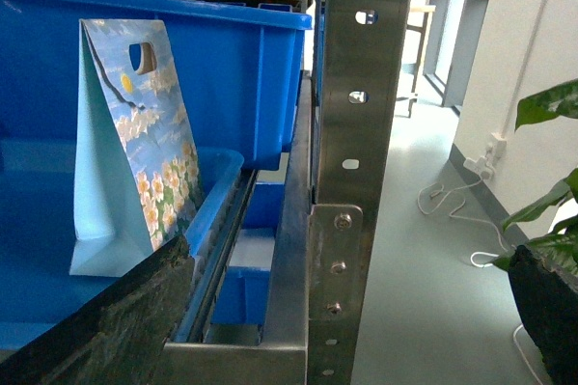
The gripper is lined up with the steel upright post near (371, 68) once it moves 2.2cm right and 0.2cm up.
The distance between the lens and the steel upright post near (371, 68) is 23.5cm.
